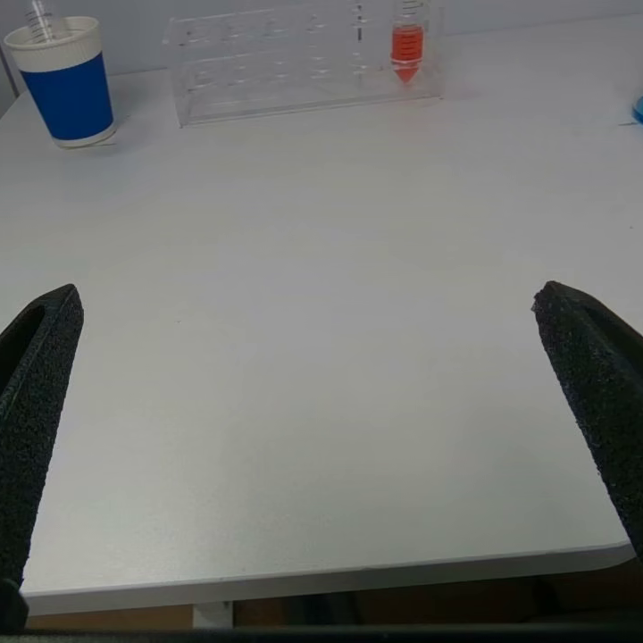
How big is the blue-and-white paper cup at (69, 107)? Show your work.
True size ≈ 8.9 cm
Opposite edges: (53, 40), (78, 146)
Apparent size = √((78 - 53)² + (146 - 40)²) = 109 px
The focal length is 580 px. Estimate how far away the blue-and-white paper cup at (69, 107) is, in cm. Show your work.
Distance = focal length × true size / apparent size = 580 × 8.9 / 109 = 47.4 cm
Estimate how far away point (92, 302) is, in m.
0.346
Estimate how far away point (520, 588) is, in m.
0.217
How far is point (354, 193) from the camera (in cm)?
40.6
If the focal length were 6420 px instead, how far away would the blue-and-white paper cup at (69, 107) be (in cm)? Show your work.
Distance = focal length × true size / apparent size = 6420 × 8.9 / 109 = 524.2 cm
